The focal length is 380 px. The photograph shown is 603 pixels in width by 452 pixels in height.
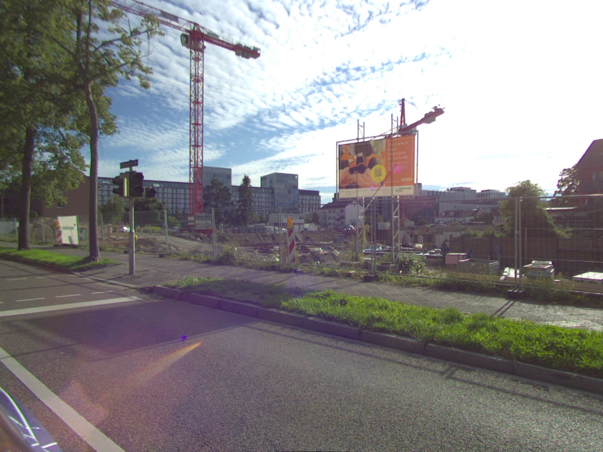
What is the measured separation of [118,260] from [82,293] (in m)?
7.01

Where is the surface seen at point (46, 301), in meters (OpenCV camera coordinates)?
(-5.22, 1.52, 7.98)

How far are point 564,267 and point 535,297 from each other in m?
34.8

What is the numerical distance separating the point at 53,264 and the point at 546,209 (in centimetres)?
4211

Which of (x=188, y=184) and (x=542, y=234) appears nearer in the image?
(x=542, y=234)

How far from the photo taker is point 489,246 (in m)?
39.6

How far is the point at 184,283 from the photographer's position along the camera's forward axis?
9061 millimetres

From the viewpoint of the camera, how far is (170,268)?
12672mm

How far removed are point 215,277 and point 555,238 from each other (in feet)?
122

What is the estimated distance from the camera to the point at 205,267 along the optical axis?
1261 centimetres

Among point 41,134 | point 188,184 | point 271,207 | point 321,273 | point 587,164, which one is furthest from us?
point 188,184

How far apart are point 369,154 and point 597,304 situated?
7.90 meters

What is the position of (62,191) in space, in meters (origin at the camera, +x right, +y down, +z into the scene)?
(-13.20, -1.86, 21.46)

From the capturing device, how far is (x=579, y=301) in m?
6.85

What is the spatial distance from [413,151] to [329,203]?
11.4 feet

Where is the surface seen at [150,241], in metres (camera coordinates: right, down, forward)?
(-23.01, 2.28, 58.53)

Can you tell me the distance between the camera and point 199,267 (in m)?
12.8

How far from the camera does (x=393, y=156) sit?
12251 millimetres

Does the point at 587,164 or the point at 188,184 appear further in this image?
the point at 188,184

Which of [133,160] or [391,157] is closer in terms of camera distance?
[133,160]

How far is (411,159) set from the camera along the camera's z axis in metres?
11.9

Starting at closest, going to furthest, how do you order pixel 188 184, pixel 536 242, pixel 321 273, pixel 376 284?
pixel 376 284, pixel 321 273, pixel 536 242, pixel 188 184

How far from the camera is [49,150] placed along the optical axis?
774 inches
